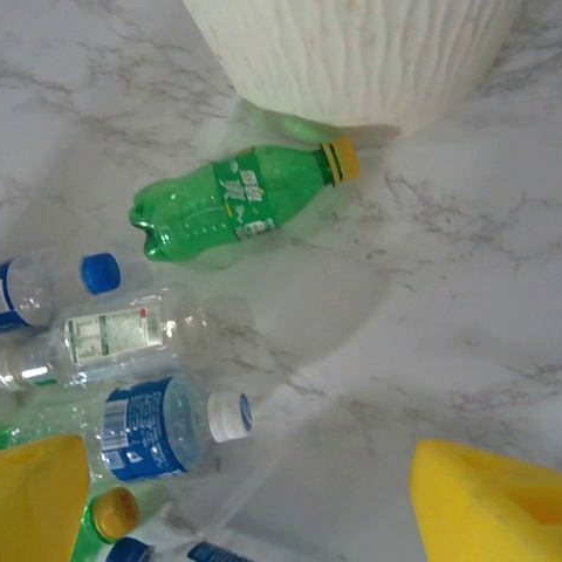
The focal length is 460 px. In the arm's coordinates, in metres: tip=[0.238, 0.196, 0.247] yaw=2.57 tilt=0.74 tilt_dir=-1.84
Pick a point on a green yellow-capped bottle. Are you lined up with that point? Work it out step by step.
Green yellow-capped bottle: pixel (235, 199)
Where the gripper would land if lowered vertically: (343, 427)
Error right in the picture ≈ -0.057 m
Error up in the picture ≈ 0.145 m
Picture right, in the arm's axes = (cos(yaw), sin(yaw)) = (cos(2.57), sin(2.57)) = (-0.841, 0.541)
Picture up, in the arm's axes = (-sin(yaw), cos(yaw)) = (-0.541, -0.841)
Move = error right × picture right + error up × picture up = -0.057 × (-0.841, 0.541) + 0.145 × (-0.541, -0.841) = (-0.031, -0.153) m
New position = tip + move = (0.238, 0.196) + (-0.031, -0.153) = (0.207, 0.043) m
Distance to move = √((-0.031)² + (-0.153)²) = 0.156 m
Lined up (within 0.02 m)? 0.156 ≥ 0.02, so no
